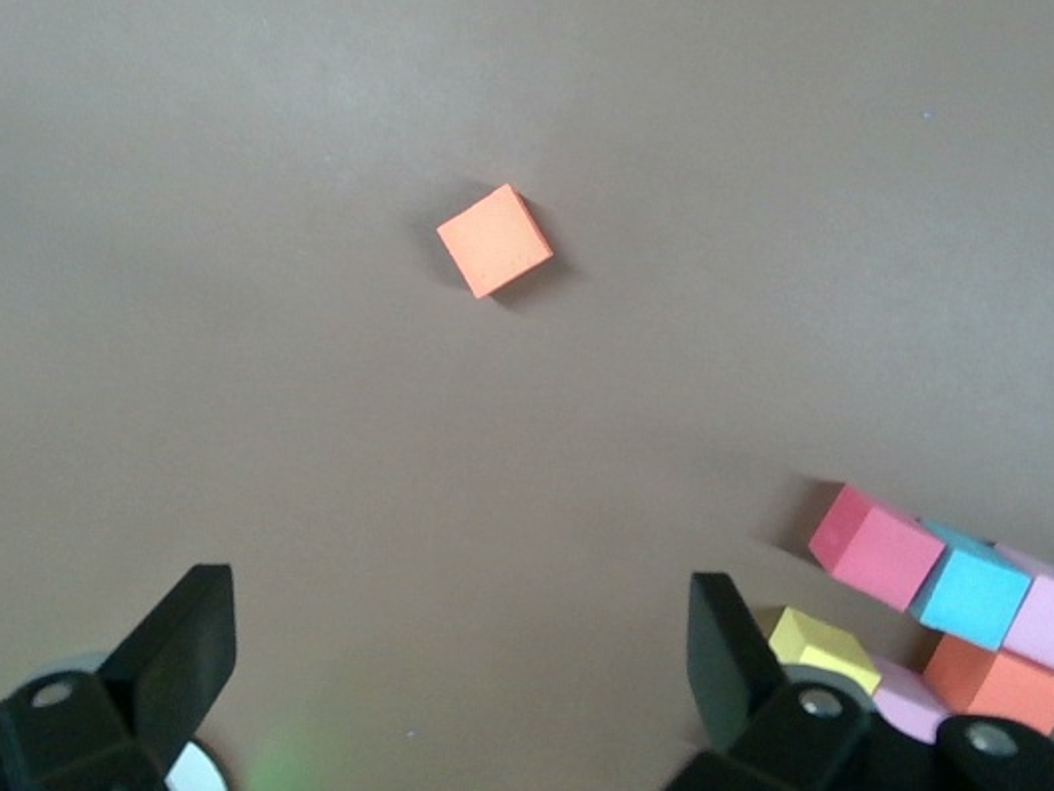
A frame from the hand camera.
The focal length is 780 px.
<question>Let's figure out how wide the orange block at (494, 240) is.</question>
<answer>about 63 millimetres</answer>
<question>Distance, the light blue block at (973, 592) to the orange block at (494, 240)?</question>
<answer>about 426 millimetres</answer>
